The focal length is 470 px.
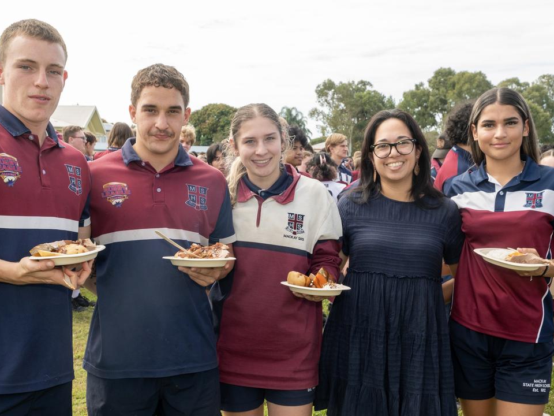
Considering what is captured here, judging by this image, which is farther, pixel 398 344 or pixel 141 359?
pixel 398 344

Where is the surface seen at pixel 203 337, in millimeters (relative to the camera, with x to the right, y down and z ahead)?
(-399, 704, 2566)

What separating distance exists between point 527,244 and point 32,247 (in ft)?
9.15

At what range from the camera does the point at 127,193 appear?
2530 millimetres

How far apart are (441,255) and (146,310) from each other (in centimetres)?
180

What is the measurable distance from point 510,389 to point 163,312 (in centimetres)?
210

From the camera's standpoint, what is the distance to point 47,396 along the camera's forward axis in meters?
2.11

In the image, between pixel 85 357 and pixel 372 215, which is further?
pixel 372 215

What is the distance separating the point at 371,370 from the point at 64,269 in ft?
6.15

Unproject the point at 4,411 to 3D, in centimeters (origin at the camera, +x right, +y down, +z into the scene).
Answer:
(-116, 87, 195)

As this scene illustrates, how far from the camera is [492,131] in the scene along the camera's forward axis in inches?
124

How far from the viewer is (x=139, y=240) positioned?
2.49 metres

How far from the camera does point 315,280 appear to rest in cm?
264

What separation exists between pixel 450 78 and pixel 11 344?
63400 mm

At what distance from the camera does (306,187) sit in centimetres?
303

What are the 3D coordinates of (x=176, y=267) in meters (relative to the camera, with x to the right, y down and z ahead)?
(-0.54, 0.32, 2.50)

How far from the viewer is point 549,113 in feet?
200

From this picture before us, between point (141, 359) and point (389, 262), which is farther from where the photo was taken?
point (389, 262)

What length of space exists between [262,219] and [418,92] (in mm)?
61177

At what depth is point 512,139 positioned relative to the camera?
10.2 feet

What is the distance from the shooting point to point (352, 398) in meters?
2.86
